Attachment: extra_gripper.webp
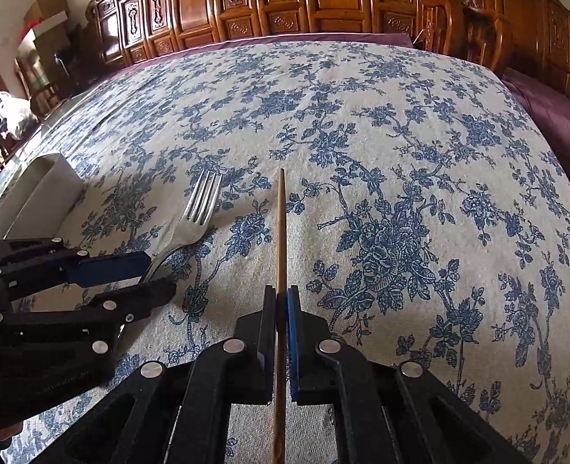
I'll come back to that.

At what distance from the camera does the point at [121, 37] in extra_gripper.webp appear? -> It's 1.065 m away.
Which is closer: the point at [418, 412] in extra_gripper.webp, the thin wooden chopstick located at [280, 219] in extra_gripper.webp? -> It looks like the point at [418, 412] in extra_gripper.webp is nearer.
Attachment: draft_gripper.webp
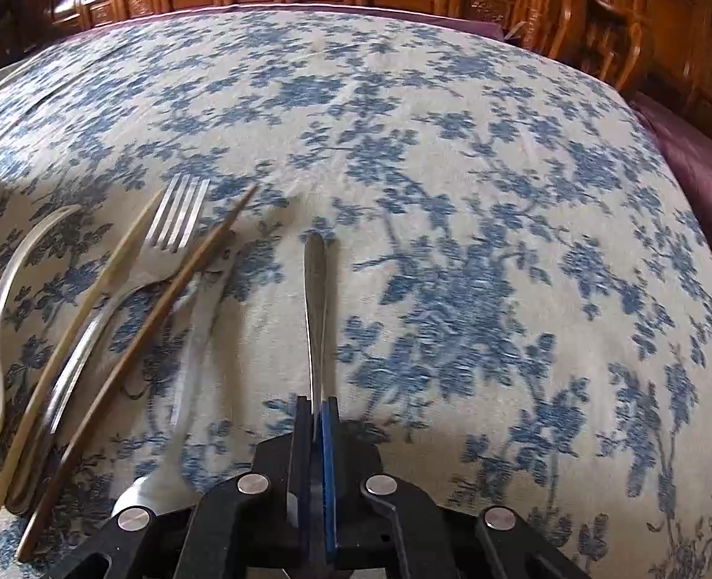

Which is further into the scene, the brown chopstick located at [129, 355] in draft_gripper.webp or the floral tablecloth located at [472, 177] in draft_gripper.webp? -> The floral tablecloth is more distant.
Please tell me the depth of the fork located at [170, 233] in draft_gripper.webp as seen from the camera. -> About 0.171 m from the camera.
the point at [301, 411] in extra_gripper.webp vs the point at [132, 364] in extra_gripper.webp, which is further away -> I'd go with the point at [132, 364] in extra_gripper.webp.
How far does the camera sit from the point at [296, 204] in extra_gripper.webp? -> That's 0.181 m.
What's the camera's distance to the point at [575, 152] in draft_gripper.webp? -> Somewhere near 0.250 m.
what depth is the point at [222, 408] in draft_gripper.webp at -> It's about 0.125 m away.
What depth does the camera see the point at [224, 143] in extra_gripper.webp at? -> Depth: 0.239 m.
